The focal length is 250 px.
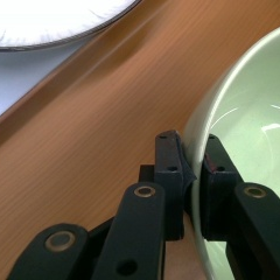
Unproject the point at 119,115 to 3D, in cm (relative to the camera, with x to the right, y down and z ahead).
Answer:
(-1.2, -1.5, 15.4)

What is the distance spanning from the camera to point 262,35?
178 millimetres

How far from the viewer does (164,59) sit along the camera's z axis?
16.3 cm

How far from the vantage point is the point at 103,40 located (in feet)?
0.486

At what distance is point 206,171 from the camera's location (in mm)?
78

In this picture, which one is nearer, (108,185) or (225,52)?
(108,185)

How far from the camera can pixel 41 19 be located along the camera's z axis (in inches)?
5.75

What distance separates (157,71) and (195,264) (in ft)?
0.399

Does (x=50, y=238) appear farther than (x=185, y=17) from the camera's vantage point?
No

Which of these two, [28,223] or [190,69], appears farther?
[190,69]

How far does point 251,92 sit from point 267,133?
3.3 cm

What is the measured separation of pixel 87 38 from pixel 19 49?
0.046 metres

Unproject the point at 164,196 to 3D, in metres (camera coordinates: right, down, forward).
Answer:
(0.007, 0.015, 0.069)

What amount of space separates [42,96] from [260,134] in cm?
13.5

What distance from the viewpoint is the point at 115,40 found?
155 mm

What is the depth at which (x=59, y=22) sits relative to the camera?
0.146m

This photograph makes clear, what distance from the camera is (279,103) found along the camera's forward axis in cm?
15.7
